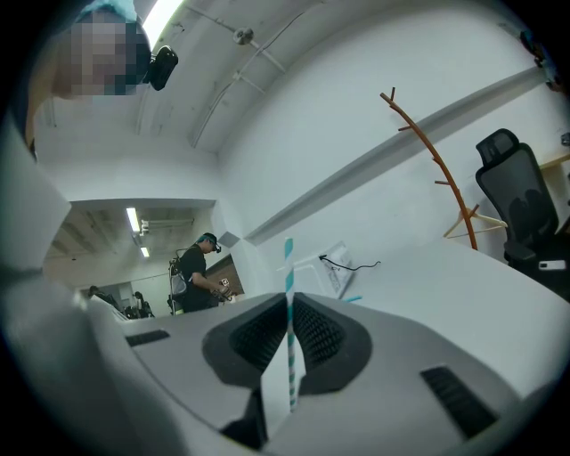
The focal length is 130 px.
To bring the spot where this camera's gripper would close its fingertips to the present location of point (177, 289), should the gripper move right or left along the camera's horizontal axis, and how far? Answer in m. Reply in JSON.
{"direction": "left", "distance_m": 0.982}

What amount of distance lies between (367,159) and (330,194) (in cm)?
41.4

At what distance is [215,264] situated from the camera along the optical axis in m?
2.544

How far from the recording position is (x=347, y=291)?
25.19 inches

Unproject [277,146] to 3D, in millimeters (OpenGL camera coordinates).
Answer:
(-118, 835, -1265)

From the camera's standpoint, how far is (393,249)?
0.844m

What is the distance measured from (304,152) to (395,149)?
0.750 metres

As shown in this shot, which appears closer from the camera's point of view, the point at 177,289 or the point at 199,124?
the point at 177,289

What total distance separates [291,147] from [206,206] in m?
1.458

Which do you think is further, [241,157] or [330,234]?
[241,157]

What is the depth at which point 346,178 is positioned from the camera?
3.400ft

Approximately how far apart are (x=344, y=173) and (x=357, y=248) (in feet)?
2.024

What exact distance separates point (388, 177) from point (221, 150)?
2.434 m

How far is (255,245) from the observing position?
179.5 cm

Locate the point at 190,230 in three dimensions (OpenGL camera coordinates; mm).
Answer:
(-2876, -94, -3402)

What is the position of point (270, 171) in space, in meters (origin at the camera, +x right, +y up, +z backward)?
(-0.195, 0.586, -1.345)

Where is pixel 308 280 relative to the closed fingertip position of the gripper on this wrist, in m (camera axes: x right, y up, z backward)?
(0.103, -0.204, -0.512)

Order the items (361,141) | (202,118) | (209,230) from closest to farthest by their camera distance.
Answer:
(361,141), (202,118), (209,230)

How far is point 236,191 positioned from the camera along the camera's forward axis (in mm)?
1736

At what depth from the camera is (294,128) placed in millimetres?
1127

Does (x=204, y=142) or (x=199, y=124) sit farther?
(x=204, y=142)

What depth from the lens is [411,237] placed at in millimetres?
763

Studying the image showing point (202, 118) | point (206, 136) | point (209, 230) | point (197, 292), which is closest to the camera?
point (197, 292)

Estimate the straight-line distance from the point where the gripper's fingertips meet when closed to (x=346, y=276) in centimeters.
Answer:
71.8

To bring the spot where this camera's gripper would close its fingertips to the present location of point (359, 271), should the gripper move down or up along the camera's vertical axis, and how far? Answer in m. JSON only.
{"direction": "down", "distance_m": 0.252}

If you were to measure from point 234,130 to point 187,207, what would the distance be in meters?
1.359

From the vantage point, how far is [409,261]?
2.025 feet
